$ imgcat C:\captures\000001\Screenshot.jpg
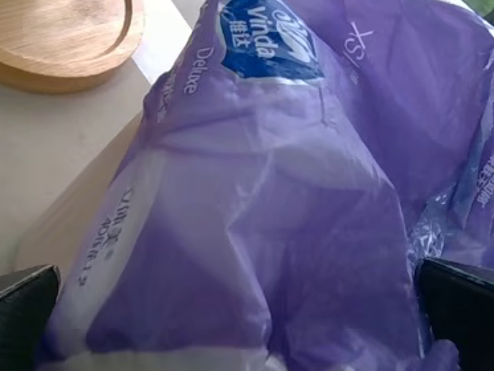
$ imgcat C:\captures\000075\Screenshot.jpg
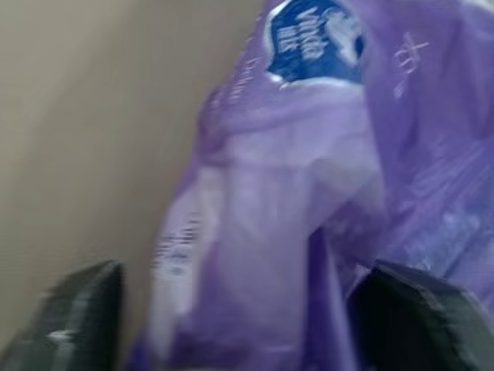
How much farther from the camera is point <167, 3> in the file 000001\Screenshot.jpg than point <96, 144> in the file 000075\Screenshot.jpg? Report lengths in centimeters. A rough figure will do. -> 19 centimeters
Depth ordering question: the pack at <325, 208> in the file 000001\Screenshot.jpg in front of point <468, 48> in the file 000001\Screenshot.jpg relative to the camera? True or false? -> true
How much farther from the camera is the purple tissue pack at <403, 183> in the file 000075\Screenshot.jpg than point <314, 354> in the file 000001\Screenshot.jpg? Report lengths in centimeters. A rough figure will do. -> 4 centimeters
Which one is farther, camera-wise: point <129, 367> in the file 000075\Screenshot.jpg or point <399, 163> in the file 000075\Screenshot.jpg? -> point <399, 163> in the file 000075\Screenshot.jpg
